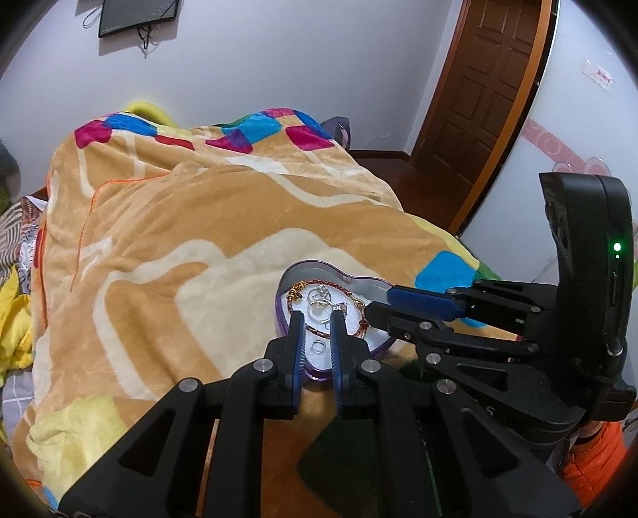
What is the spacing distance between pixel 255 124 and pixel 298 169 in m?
0.22

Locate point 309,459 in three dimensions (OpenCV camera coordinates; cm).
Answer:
(-0.6, 12.6, 11.5)

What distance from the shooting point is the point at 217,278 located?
0.665 ft

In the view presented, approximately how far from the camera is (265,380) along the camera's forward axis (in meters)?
0.07

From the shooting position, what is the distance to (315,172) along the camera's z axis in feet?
1.75

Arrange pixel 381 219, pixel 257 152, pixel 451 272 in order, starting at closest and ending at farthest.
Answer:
pixel 451 272, pixel 381 219, pixel 257 152

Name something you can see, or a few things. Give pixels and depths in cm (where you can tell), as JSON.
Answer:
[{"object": "brown door", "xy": [479, 100], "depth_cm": 121.0}, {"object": "orange sleeve", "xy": [590, 450]}, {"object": "orange patterned blanket", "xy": [180, 239], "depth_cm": 20.8}]

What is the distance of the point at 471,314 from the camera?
13.9cm

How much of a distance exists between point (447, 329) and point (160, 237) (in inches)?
9.79

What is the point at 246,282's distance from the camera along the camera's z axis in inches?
8.24

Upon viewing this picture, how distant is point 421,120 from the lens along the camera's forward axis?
174.4 cm

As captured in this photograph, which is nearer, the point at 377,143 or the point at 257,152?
the point at 257,152

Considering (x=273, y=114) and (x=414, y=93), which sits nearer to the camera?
(x=273, y=114)

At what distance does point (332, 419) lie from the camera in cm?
13.9

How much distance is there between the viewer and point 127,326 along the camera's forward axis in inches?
5.52

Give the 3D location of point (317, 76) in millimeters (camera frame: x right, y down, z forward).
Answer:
(-14, -1081, 1177)

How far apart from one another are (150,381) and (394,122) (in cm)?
212.5

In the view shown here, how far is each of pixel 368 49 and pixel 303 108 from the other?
619 mm
